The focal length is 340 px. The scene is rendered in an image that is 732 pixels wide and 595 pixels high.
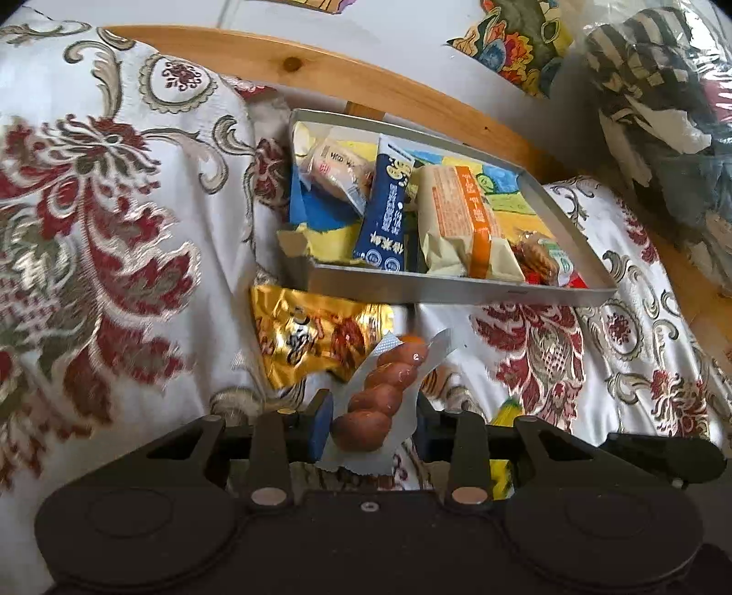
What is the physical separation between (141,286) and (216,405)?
2.45 inches

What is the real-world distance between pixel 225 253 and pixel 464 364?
0.164 meters

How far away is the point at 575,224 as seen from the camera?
0.410 m

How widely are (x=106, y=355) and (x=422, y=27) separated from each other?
1.698 ft

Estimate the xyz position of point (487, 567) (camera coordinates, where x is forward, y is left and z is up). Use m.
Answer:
(0.039, -0.018, -0.038)

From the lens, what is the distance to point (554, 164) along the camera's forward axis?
504 millimetres

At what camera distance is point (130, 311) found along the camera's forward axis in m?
0.120

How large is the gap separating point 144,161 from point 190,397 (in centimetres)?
12.0

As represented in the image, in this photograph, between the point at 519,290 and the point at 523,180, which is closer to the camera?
the point at 519,290

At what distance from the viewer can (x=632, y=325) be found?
1.079 feet

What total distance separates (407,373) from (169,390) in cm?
10.6

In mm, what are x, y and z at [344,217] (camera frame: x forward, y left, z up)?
(277, 21, 81)

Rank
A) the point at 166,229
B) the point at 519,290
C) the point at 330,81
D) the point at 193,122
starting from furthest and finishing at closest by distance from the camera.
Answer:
the point at 330,81
the point at 519,290
the point at 193,122
the point at 166,229

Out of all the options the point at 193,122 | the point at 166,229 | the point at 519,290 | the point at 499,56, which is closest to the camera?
the point at 166,229

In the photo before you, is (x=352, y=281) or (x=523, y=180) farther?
(x=523, y=180)

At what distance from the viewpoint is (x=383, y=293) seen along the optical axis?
22.8 centimetres

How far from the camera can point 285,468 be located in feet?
0.227

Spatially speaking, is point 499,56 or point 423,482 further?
point 499,56

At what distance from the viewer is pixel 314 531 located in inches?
1.98

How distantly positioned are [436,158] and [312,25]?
246 mm

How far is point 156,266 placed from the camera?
13.1 cm

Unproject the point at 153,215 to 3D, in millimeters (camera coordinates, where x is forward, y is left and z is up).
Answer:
(132, 102, 47)

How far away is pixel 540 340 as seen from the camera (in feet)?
0.872
